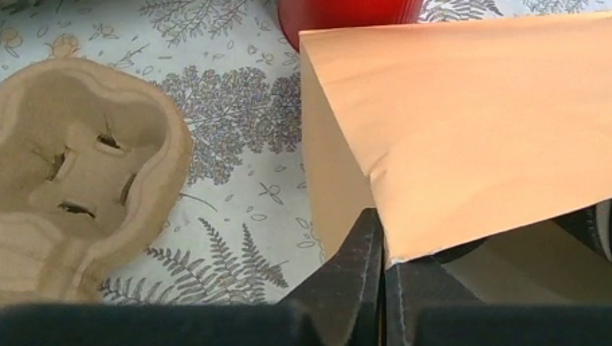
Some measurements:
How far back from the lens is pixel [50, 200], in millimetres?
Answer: approx. 359 millimetres
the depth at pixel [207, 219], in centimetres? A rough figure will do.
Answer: approx. 39 centimetres
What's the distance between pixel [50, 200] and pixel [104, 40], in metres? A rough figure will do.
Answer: approx. 0.13 metres
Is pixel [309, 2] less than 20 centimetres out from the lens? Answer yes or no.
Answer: no
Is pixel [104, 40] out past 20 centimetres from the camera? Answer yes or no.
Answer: yes
